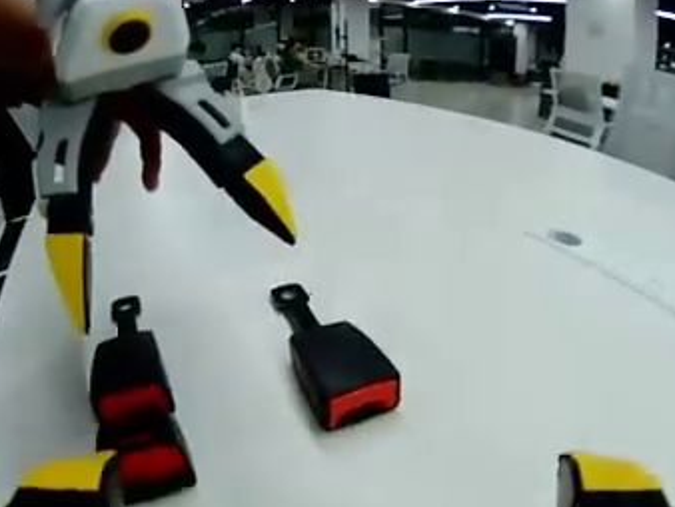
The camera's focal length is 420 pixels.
**Question:** is the spot at pixel <102, 134> further away than 10 centimetres from cam
1: No 2: Yes
**Answer:** 2: Yes

**Question:** Now find how far the spot at pixel <576, 468> is from the spot at pixel <198, 106>.
1: 8.7 centimetres 2: 14.8 centimetres 3: 25.1 centimetres 4: 5.1 centimetres
**Answer:** 3: 25.1 centimetres

**Question:** Is the spot at pixel <130, 66> further away from the camera than the spot at pixel <466, 308>?
1: No 2: Yes
**Answer:** 1: No

**Question:** ok so the spot at pixel <576, 468> and the spot at pixel <82, 268>, which one is further away from the camera in this shot
1: the spot at pixel <576, 468> 2: the spot at pixel <82, 268>
**Answer:** 2: the spot at pixel <82, 268>

**Question:** How far away does the spot at pixel <198, 106> sit from the point where this was shot?
1: 22.1 centimetres 2: 34.7 centimetres
**Answer:** 1: 22.1 centimetres

